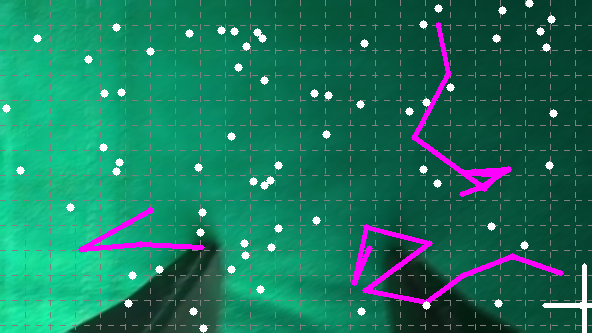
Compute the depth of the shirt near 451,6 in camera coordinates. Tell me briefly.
Looks like 117 millimetres.

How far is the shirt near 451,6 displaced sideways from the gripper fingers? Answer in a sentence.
My estimate is 26 millimetres to the right.

